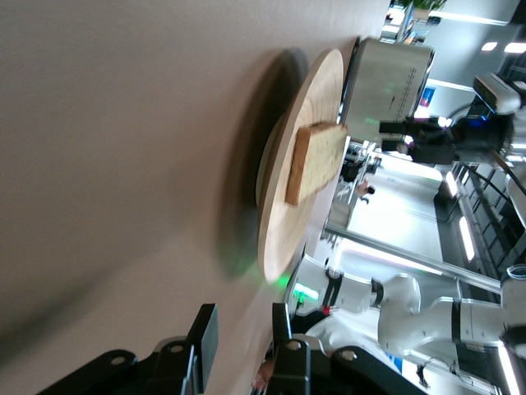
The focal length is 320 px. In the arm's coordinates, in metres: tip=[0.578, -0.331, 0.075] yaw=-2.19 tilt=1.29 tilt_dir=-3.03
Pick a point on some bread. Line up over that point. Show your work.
Bread: at (320, 141)
Spot straight below the gripper: (120, 267)
Offset right in the image ≈ 0.245 m
Offset up in the image ≈ -0.080 m, ignoring height (the point only appears above the landing spot because of the viewpoint)
Image right, in the arm's axes = (cos(yaw), sin(yaw)) = (cos(-2.19), sin(-2.19)) = (-0.580, -0.814)
Image up, in the arm's axes = (-sin(yaw), cos(yaw)) = (0.814, -0.580)
Move = offset right · image right + offset up · image up = 0.245 · (-0.580, -0.814) + (-0.080) · (0.814, -0.580) = (-0.207, -0.153) m
Target = tip + move = (0.578, -0.331) + (-0.207, -0.153) = (0.371, -0.484) m
Distance to move = √((-0.207)² + (-0.153)²) = 0.257 m
Lined up before the move (within 0.02 m)? 0.257 ≥ 0.02, so no
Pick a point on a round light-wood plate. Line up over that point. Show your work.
Round light-wood plate: at (283, 221)
Spot straight below the gripper: (120, 267)
Offset right in the image ≈ 0.196 m
Offset up in the image ≈ -0.191 m, ignoring height (the point only appears above the landing spot because of the viewpoint)
Image right, in the arm's axes = (cos(yaw), sin(yaw)) = (cos(-2.19), sin(-2.19)) = (-0.580, -0.814)
Image up, in the arm's axes = (-sin(yaw), cos(yaw)) = (0.814, -0.580)
Move = offset right · image right + offset up · image up = 0.196 · (-0.580, -0.814) + (-0.191) · (0.814, -0.580) = (-0.269, -0.049) m
Target = tip + move = (0.578, -0.331) + (-0.269, -0.049) = (0.309, -0.380) m
Distance to move = √((-0.269)² + (-0.049)²) = 0.273 m
Lined up before the move (within 0.02 m)? 0.273 ≥ 0.02, so no
